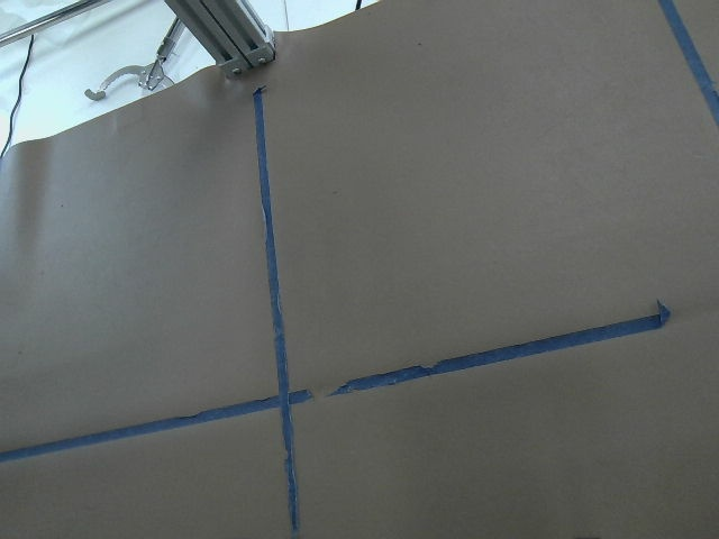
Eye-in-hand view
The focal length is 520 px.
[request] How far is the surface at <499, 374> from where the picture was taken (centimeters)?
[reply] 40 cm.
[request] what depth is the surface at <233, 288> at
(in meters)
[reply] 0.51 m.
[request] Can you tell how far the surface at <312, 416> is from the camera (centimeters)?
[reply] 44 cm.
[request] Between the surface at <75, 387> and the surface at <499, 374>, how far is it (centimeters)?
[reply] 43 cm.
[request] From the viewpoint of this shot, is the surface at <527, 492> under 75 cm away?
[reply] Yep.
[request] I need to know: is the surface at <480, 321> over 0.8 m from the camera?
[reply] Nope.
